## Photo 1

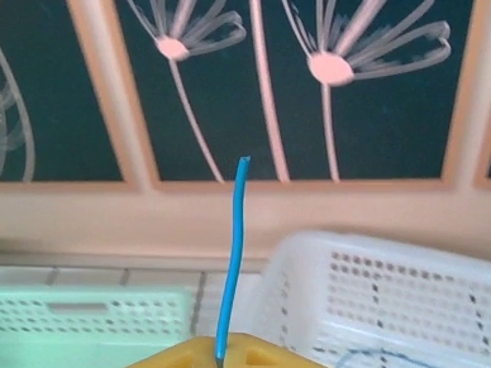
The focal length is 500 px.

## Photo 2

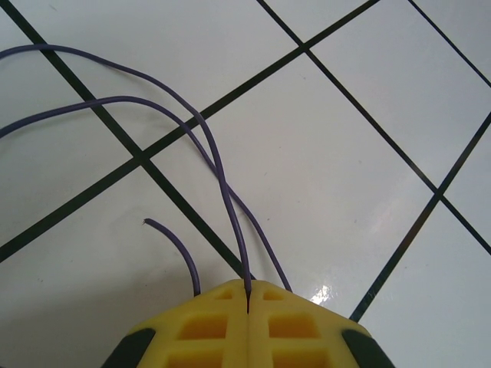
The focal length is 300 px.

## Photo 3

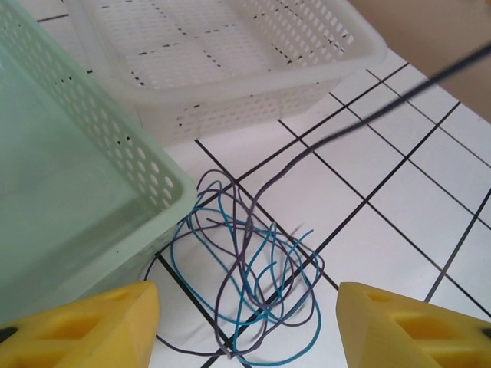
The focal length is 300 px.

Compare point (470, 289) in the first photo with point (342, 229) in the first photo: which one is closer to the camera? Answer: point (470, 289) in the first photo
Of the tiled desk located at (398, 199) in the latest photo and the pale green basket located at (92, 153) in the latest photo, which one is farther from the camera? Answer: tiled desk
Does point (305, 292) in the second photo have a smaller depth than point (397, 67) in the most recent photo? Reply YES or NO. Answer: YES
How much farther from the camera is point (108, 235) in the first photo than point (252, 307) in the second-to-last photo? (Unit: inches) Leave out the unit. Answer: 23
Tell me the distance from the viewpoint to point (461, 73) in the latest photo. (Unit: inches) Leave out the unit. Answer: 19
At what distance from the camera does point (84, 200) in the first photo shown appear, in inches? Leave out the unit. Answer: 24
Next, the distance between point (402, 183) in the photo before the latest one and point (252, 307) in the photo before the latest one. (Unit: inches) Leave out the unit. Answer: 4
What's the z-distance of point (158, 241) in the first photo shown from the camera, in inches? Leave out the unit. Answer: 25
